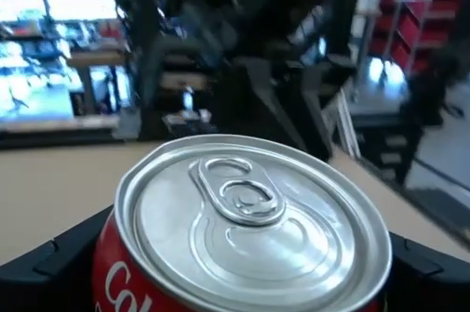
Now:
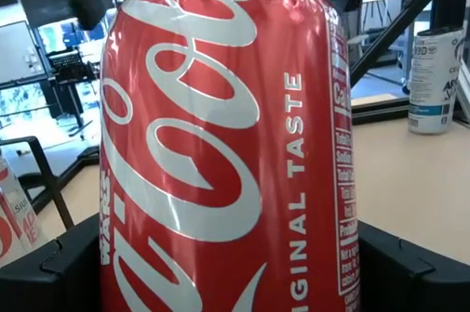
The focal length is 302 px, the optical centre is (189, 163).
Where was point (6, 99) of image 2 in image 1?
out of view
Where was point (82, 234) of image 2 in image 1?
on the gripper
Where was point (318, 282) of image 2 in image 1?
moved
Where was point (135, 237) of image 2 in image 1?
moved
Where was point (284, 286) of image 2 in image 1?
out of view
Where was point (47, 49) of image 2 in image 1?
out of view
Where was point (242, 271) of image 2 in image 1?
out of view
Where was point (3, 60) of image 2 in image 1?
out of view
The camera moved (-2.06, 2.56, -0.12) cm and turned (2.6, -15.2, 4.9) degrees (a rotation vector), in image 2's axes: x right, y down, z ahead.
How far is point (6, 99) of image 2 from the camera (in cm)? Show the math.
In image 1: out of view, so can't triangulate
Depth by eye ≈ 353.1 cm
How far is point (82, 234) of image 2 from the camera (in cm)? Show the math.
In image 1: it moves with the camera, so can't triangulate
Depth by eye ≈ 7.8 cm
